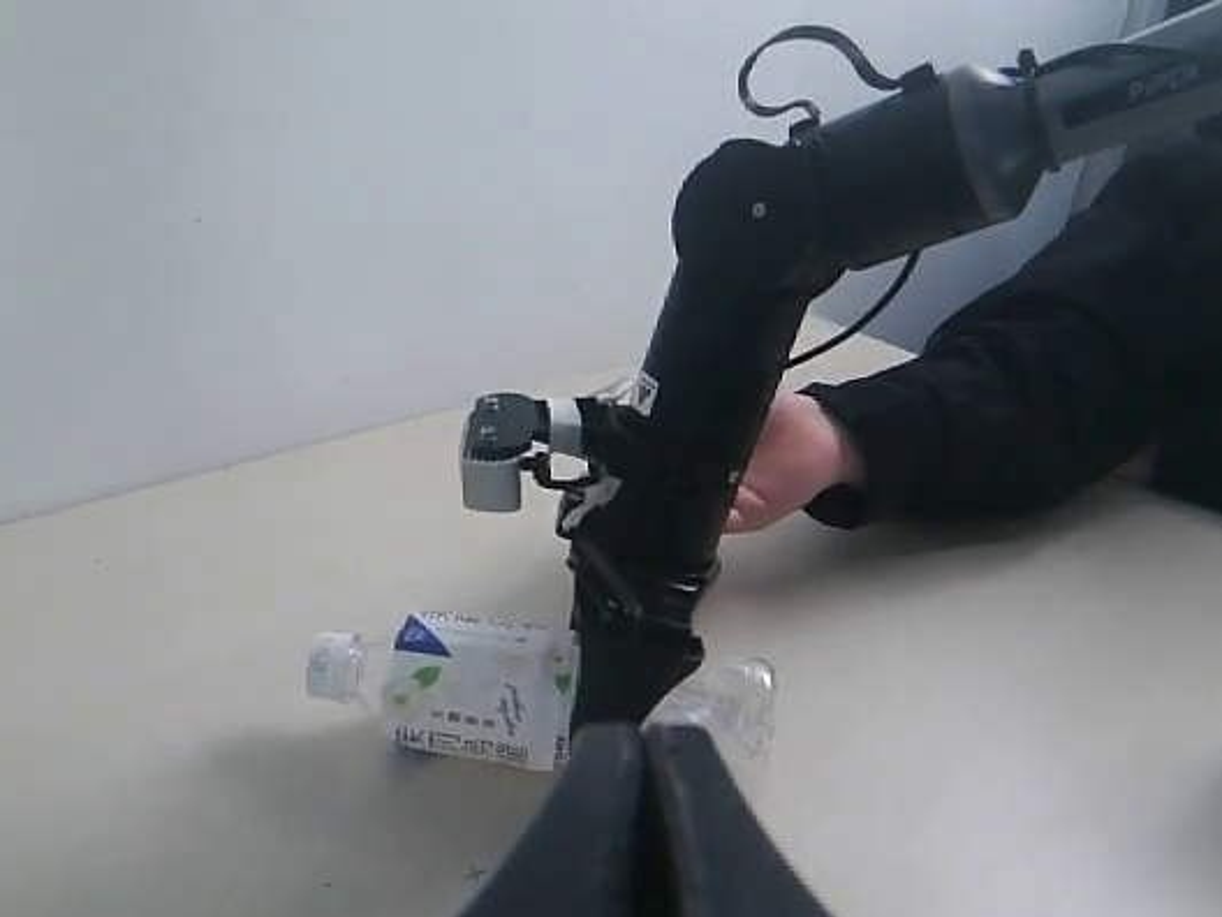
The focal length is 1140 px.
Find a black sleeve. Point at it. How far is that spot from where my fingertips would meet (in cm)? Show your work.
Where the fingertips would meet: at (657, 808), depth ≈ 12.0 cm
Black sleeve: at (1033, 394), depth ≈ 72.7 cm
Forward = object depth - fingertip depth = 72.7 - 12.0 = 60.7 cm
Right of the fingertips ≈ 24.7 cm
Down from the fingertips ≈ -10.2 cm
Total distance = √(forward² + right² + down²) = √(60.7² + 24.7² + (-10.2)²) = 66.3 cm
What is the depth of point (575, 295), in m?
0.902
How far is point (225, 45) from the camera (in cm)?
63.9
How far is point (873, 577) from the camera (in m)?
0.688
